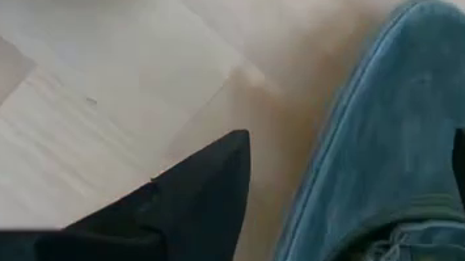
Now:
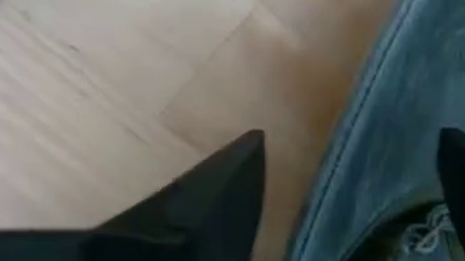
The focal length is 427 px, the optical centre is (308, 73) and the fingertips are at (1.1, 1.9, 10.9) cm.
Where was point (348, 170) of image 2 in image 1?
[319, 198]
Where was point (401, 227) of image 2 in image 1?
[367, 243]
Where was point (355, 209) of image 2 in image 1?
[327, 229]
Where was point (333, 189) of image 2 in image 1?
[307, 214]
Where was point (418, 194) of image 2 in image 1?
[382, 216]
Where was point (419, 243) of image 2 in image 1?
[383, 257]
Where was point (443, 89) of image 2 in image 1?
[400, 130]
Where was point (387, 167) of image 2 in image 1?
[352, 194]
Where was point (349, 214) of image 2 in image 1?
[322, 234]
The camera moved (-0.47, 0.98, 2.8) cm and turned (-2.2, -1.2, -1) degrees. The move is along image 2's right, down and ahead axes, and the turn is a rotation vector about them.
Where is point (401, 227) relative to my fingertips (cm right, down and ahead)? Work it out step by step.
Match in image 1: (367, 243)
Lens distortion: small
With the camera's turn undone = (367, 243) rotated by (2.2, 1.2, 1) degrees = (372, 226)
Shift in x = 372 - 401 = -29 px
Pixels from centre = 372 - 308 = 64 px
Depth = (focal length * move right - pixels from centre * move ahead) / shift = (427 * (-0.47) - 64 * 2.8) / (-29) = (-200.69 - 179.2) / (-29) = -379.89 / (-29) = 13.1 cm
Right of the camera = (x - centre x) * depth / focal length = (401 - 308) * 13.1 / 427 = 2.9 cm
Down from the camera = (y - centre y) * depth / focal length = (227 - 73) * 13.1 / 427 = 4.7 cm
From the fingertips = (right, down, depth) - fingertips = (2.9, 4.7, 13.1) - (1.1, 1.9, 10.9) = (1.8, 2.8, 2.2) cm
Between the fingers? no
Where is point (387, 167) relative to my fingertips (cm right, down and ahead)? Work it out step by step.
Match in image 1: (352, 194)
Lens distortion: small
With the camera's turn undone = (352, 194) rotated by (2.2, 1.2, 1) degrees = (359, 178)
Shift in x = 359 - 387 = -28 px
Pixels from centre = 359 - 308 = 51 px
Depth = (focal length * move right - pixels from centre * move ahead) / shift = (427 * (-0.47) - 51 * 2.8) / (-28) = (-200.69 - 142.8) / (-28) = -343.49 / (-28) = 12.3 cm
Right of the camera = (x - centre x) * depth / focal length = (387 - 308) * 12.3 / 427 = 2.3 cm
Down from the camera = (y - centre y) * depth / focal length = (167 - 73) * 12.3 / 427 = 2.7 cm
From the fingertips = (right, down, depth) - fingertips = (2.3, 2.7, 12.3) - (1.1, 1.9, 10.9) = (1.2, 0.8, 1.4) cm
Between the fingers? maybe
